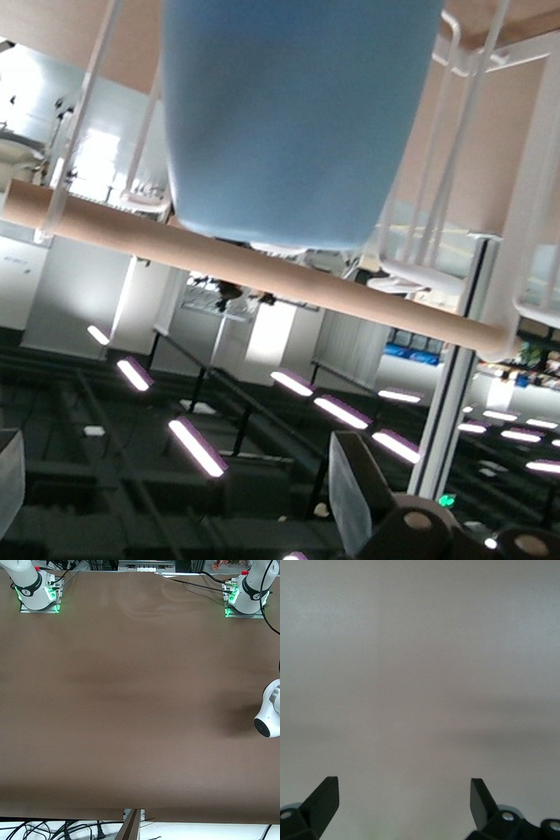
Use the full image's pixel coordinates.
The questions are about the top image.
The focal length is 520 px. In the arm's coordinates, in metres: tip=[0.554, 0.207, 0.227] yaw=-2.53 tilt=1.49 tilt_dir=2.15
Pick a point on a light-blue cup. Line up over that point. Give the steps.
Light-blue cup: pixel (309, 77)
Spot straight below the gripper: (261, 150)
Gap right in the picture ≈ 0.008 m
Gap up in the picture ≈ 0.005 m
Picture right, in the arm's axes = (cos(yaw), sin(yaw)) = (cos(-2.53), sin(-2.53)) = (-0.819, -0.574)
Picture up, in the arm's axes = (-sin(yaw), cos(yaw)) = (0.574, -0.819)
Move = gap right × picture right + gap up × picture up = 0.008 × (-0.819, -0.574) + 0.005 × (0.574, -0.819) = (-0.004, -0.009) m
Target = tip + move = (0.554, 0.207) + (-0.004, -0.009) = (0.550, 0.198) m
Distance to move = √((-0.004)² + (-0.009)²) = 0.010 m
Already lined up (within 0.02 m)? 0.010 < 0.02, so yes
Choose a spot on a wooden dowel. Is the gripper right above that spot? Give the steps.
Wooden dowel: pixel (182, 249)
Spot straight below the gripper: (261, 150)
Gap right in the picture ≈ -0.017 m
Gap up in the picture ≈ -0.019 m
Picture right, in the arm's axes = (cos(yaw), sin(yaw)) = (cos(-2.53), sin(-2.53)) = (-0.819, -0.574)
Picture up, in the arm's axes = (-sin(yaw), cos(yaw)) = (0.574, -0.819)
Move = gap right × picture right + gap up × picture up = -0.017 × (-0.819, -0.574) + (-0.019) × (0.574, -0.819) = (0.003, 0.025) m
Target = tip + move = (0.554, 0.207) + (0.003, 0.025) = (0.557, 0.232) m
Distance to move = √(0.003² + 0.025²) = 0.025 m
Lined up (within 0.02 m)? 0.025 ≥ 0.02, so no
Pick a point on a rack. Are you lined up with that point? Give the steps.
Rack: pixel (544, 171)
Spot straight below the gripper: (261, 150)
Gap right in the picture ≈ 0.142 m
Gap up in the picture ≈ -0.095 m
Picture right, in the arm's axes = (cos(yaw), sin(yaw)) = (cos(-2.53), sin(-2.53)) = (-0.819, -0.574)
Picture up, in the arm's axes = (-sin(yaw), cos(yaw)) = (0.574, -0.819)
Move = gap right × picture right + gap up × picture up = 0.142 × (-0.819, -0.574) + (-0.095) × (0.574, -0.819) = (-0.171, -0.004) m
Target = tip + move = (0.554, 0.207) + (-0.171, -0.004) = (0.383, 0.203) m
Distance to move = √((-0.171)² + (-0.004)²) = 0.171 m
Lined up (within 0.02 m)? 0.171 ≥ 0.02, so no
